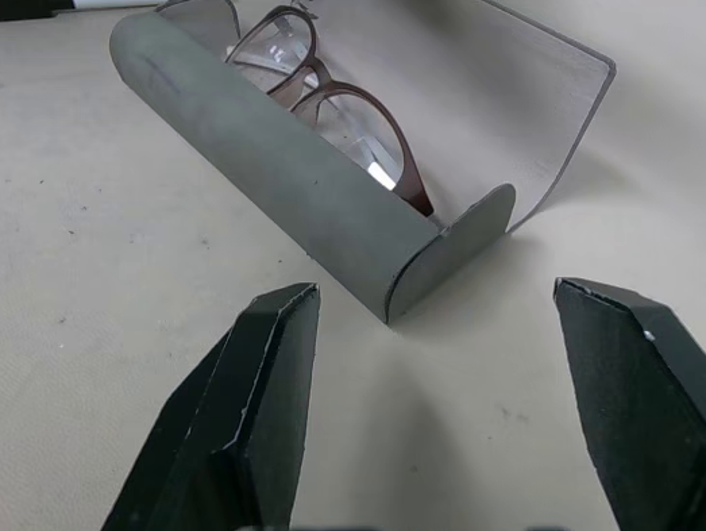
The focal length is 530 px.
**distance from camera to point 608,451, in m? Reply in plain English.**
Close to 0.081 m.

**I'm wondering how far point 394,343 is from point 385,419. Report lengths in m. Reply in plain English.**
I'd say 0.022 m.

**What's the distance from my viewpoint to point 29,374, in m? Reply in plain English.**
Close to 0.136 m.

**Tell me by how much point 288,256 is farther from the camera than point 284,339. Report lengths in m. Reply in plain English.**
Just about 0.090 m.

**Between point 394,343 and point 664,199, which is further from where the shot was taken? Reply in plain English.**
The farther one is point 664,199.

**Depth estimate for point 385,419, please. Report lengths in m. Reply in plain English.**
0.134 m.

